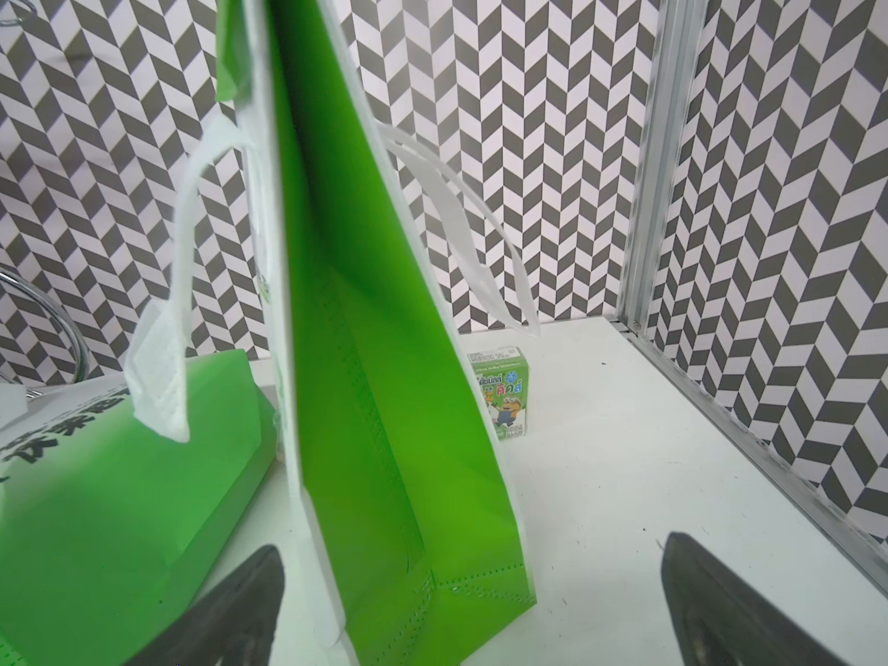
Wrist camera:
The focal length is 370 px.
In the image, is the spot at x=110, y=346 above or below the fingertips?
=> above
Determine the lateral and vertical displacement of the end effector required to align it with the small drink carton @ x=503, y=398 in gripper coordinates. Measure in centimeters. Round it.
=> right 5 centimeters; down 9 centimeters
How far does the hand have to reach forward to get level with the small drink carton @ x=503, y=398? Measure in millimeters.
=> 205 millimeters
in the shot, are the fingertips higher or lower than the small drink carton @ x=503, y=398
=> lower
